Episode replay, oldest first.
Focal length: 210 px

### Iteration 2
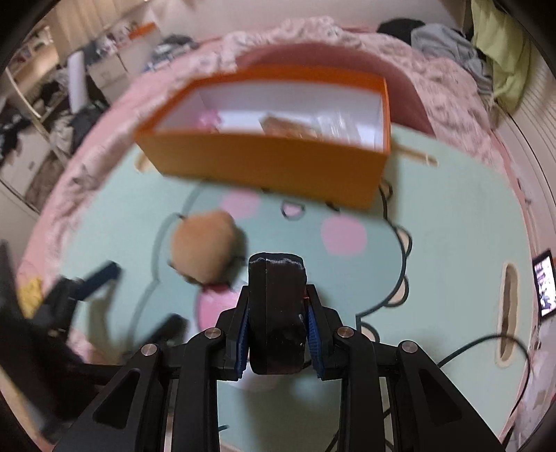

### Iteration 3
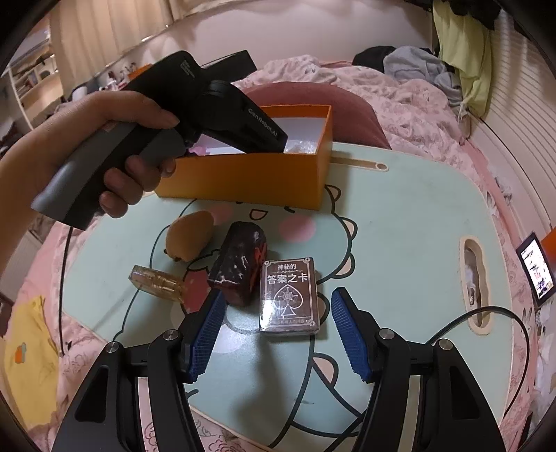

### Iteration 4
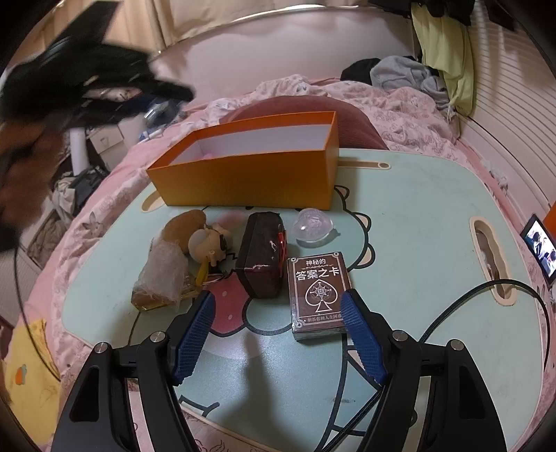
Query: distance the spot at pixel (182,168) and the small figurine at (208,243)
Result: 4.0 inches.
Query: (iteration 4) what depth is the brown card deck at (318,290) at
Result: 5.1 inches.
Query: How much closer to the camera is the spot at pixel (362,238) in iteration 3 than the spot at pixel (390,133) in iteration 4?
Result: 10.4 inches.
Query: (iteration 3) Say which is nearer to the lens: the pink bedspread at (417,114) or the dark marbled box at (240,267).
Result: The dark marbled box.
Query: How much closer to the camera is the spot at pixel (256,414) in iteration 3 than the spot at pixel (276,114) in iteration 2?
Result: 4.9 inches.
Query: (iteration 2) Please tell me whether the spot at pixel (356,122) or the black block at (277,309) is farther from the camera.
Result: The spot at pixel (356,122).
